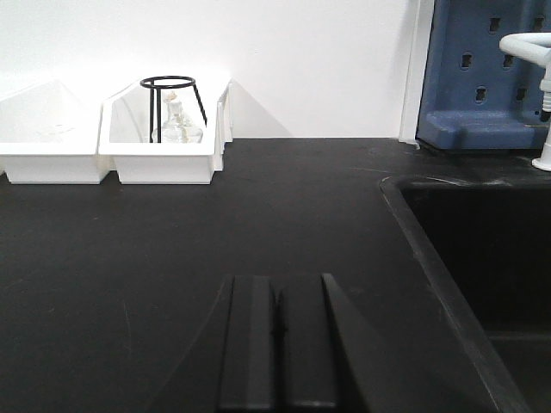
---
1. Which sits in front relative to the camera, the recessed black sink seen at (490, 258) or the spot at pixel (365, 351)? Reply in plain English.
Pretty sure it's the spot at pixel (365, 351).
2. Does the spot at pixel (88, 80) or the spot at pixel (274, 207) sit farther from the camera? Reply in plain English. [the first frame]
The spot at pixel (88, 80) is deeper.
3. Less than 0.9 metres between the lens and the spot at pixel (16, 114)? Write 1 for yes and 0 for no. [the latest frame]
1
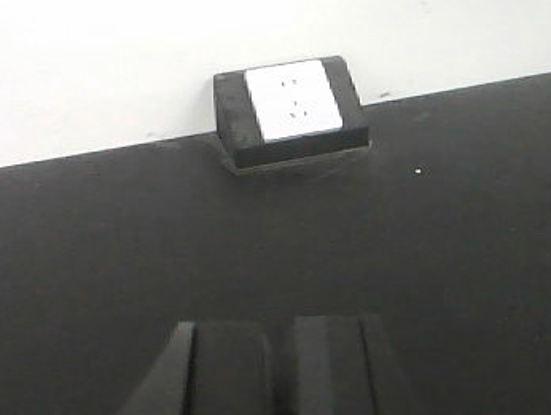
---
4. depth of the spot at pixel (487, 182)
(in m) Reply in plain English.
Roughly 0.762 metres.
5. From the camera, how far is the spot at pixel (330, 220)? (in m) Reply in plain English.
0.715 metres from the camera.
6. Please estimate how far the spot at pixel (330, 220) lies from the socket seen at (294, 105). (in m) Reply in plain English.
0.156 metres
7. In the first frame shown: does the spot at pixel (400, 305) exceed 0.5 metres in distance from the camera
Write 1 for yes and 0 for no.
0
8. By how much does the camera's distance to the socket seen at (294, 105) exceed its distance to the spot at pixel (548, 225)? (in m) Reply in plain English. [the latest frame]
Depth difference is 0.114 metres.
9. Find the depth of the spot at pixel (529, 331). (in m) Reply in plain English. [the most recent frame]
Estimated at 0.589 metres.
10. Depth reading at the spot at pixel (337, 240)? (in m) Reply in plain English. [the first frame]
0.471 metres.
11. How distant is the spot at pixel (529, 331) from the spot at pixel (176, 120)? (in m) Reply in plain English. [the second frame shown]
Looks like 0.434 metres.
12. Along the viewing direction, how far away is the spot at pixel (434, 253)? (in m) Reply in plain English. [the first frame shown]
Close to 0.447 metres.
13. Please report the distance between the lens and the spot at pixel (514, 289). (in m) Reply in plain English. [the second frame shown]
Roughly 0.629 metres from the viewpoint.
